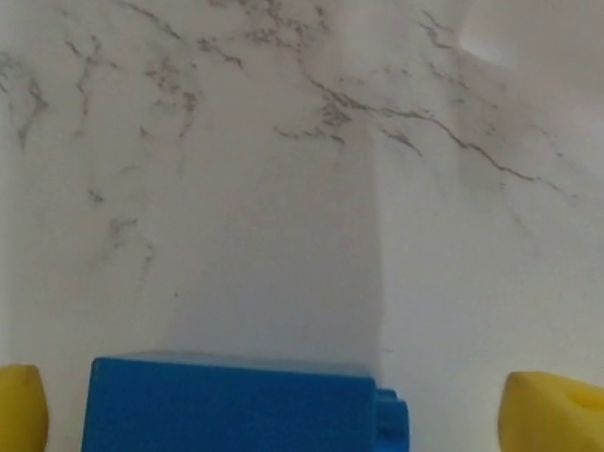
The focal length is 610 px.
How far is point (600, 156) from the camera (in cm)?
11.2
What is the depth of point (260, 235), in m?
0.116
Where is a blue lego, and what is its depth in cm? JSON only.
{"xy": [200, 443], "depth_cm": 7.8}
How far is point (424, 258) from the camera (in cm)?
11.1
